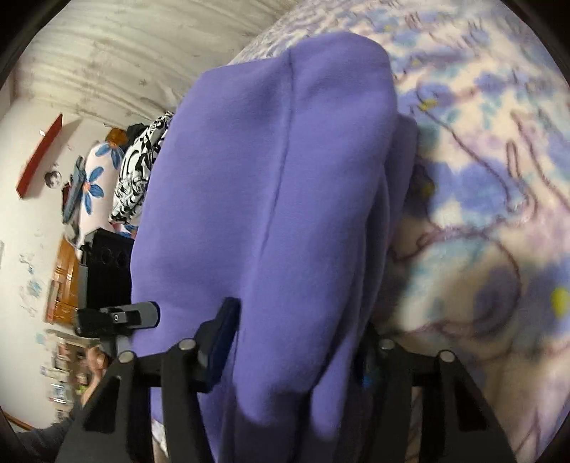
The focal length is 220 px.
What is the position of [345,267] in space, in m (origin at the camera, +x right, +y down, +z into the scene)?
(0.021, 0.008, 0.074)

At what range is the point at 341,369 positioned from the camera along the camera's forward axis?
7.0cm

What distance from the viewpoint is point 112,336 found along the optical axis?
10.2 centimetres

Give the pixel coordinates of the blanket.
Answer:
(499, 178)

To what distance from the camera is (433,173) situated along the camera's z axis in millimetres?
105

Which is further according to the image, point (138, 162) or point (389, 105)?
point (138, 162)

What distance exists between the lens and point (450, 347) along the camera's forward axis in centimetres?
7.5

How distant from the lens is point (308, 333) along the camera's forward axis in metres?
0.073

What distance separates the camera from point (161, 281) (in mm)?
122

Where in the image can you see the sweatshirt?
[278, 199]

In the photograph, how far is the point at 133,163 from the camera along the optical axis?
49.2 cm

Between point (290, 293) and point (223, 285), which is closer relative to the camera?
point (290, 293)

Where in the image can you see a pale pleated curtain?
(142, 57)

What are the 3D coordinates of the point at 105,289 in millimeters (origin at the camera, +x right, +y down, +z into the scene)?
(-179, 43, 159)

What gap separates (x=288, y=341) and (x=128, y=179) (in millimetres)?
647

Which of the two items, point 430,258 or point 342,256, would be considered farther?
point 430,258

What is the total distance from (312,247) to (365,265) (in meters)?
0.022

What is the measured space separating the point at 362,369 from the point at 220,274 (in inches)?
3.25

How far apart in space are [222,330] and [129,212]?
584mm

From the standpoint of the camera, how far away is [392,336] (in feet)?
0.322
